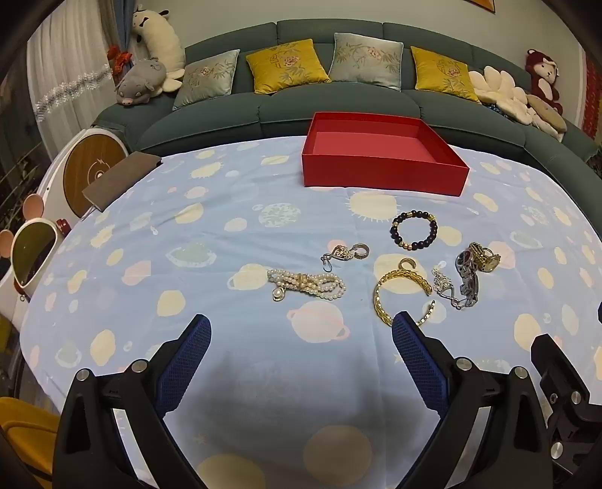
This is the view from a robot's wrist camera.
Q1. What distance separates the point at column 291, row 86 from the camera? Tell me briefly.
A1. About 101.6 cm.

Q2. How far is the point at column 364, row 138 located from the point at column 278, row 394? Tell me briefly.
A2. 46.7 cm or so.

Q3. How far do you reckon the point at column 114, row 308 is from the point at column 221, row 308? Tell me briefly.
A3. About 14.6 cm apart.

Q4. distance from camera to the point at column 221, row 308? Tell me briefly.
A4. It's 20.0 cm away.

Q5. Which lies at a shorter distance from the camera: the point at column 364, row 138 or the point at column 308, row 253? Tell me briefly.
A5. The point at column 308, row 253 sits closer.

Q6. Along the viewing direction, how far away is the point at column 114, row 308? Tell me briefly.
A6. Somewhere near 20.2 cm.

